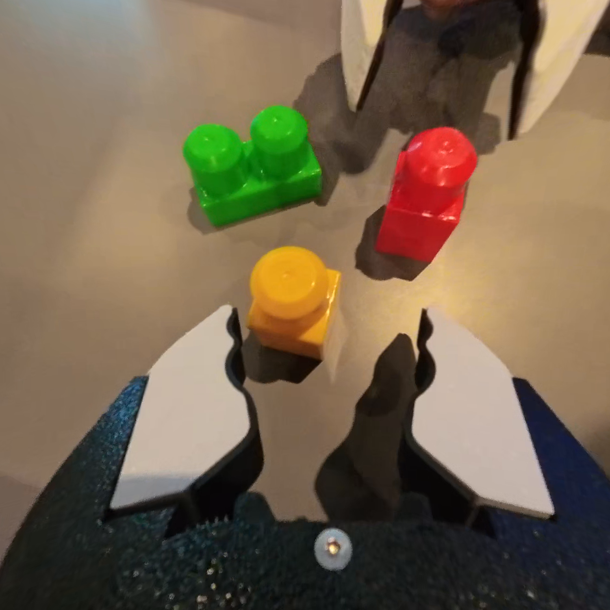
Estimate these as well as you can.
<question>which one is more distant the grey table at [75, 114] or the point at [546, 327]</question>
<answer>The grey table at [75, 114].</answer>
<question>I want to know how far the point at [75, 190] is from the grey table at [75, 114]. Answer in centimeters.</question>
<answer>5.4cm.</answer>
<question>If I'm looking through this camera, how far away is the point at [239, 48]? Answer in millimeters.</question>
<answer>226mm.</answer>
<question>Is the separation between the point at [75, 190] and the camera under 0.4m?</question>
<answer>Yes.</answer>
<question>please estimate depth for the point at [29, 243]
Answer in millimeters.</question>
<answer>187mm.</answer>
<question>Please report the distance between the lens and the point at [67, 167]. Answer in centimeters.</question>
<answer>20.2cm.</answer>
